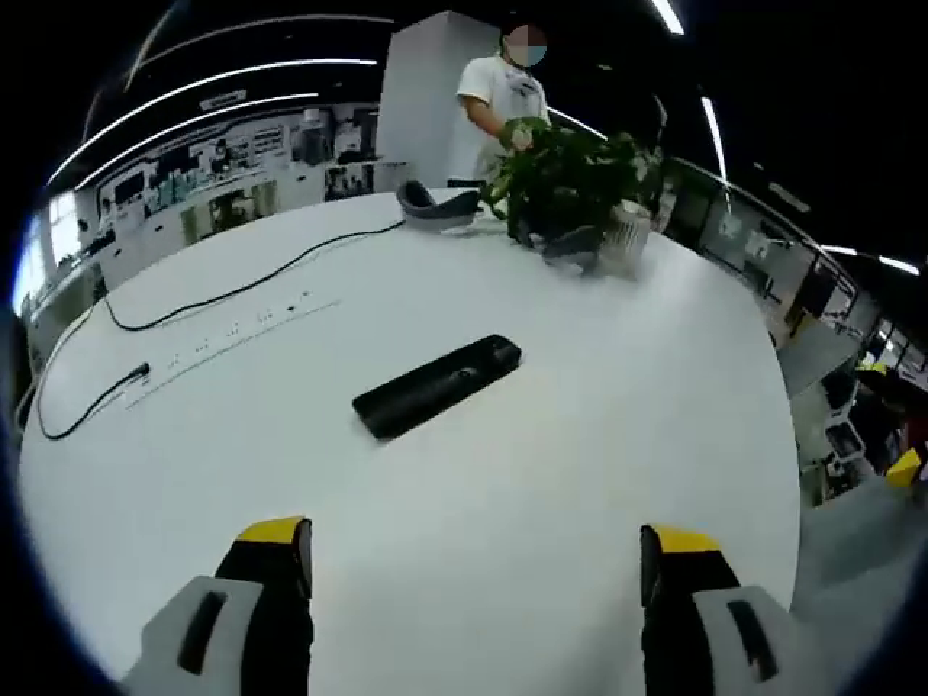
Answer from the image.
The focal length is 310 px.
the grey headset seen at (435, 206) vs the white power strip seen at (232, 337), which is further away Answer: the grey headset
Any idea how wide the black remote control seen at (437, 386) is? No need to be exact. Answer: 4cm
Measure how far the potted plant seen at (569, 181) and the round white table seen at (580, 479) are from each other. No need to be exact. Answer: 49cm
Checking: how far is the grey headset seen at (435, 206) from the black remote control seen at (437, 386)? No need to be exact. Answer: 42cm
